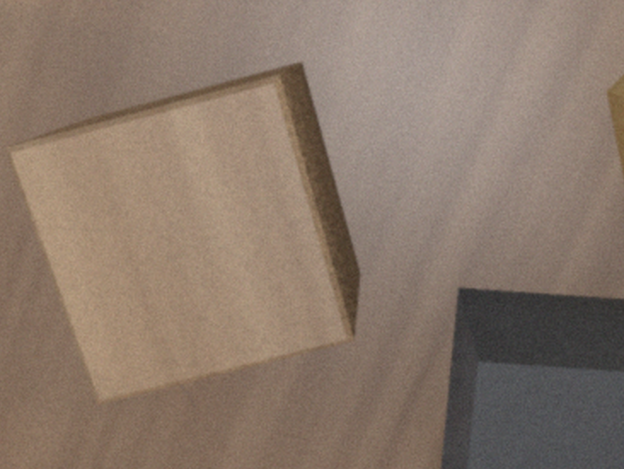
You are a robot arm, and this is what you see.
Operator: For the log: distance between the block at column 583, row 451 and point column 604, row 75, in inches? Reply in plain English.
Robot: The distance from the block at column 583, row 451 to point column 604, row 75 is 2.2 in.
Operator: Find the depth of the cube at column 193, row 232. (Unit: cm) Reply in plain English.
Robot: The camera is separated from the cube at column 193, row 232 by 11.3 cm.
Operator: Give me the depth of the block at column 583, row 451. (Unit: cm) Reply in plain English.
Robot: Looking through the camera, the block at column 583, row 451 is about 11.6 cm away.
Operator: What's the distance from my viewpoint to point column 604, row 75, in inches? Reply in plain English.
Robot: Point column 604, row 75 appears at a camera distance of 5.4 in.
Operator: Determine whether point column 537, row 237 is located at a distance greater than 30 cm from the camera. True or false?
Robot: false
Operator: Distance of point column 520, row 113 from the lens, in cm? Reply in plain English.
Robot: Seen from the camera, point column 520, row 113 lies at a depth of 13.9 cm.
